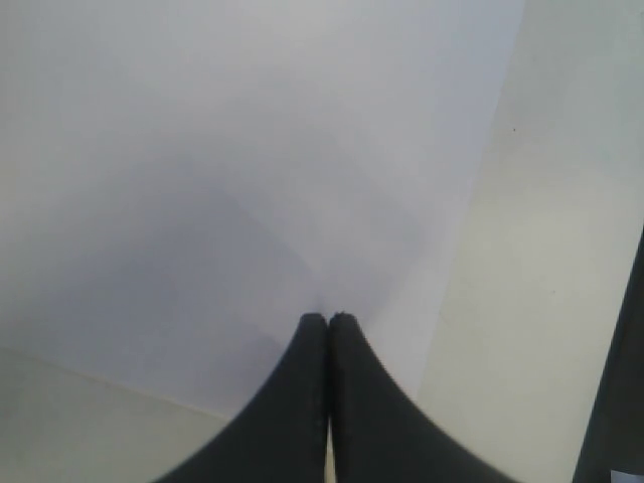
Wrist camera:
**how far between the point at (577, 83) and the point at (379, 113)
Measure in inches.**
4.5 in

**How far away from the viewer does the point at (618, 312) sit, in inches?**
8.4 in

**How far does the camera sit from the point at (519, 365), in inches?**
6.9 in

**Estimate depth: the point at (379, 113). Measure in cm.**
15.2 cm

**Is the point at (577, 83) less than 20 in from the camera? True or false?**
true

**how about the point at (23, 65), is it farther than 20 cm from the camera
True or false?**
false

